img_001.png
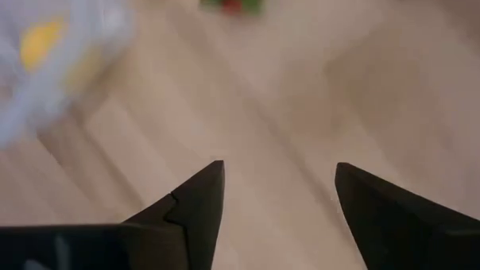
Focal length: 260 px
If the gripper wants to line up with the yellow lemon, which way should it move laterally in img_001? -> left
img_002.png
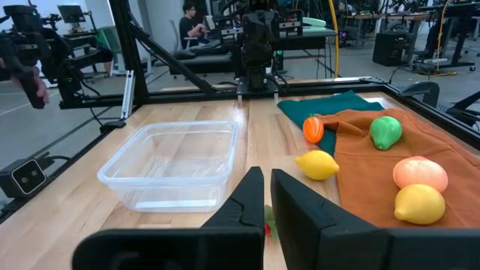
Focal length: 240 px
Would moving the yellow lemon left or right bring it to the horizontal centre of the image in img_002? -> left
